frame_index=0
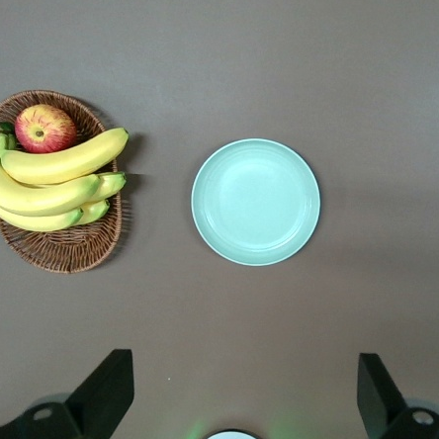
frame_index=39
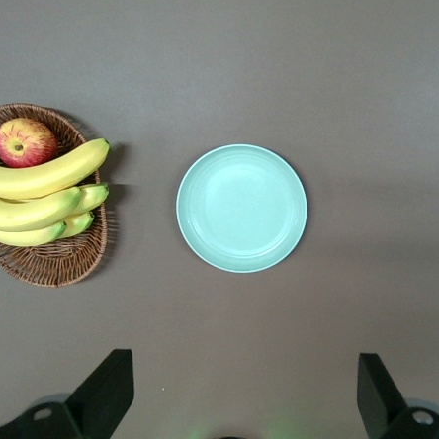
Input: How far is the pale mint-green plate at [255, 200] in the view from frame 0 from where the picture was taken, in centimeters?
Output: About 61.0 cm from the camera.
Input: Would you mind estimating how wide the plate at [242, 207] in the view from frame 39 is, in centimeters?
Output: I'd put it at 19.9 cm.
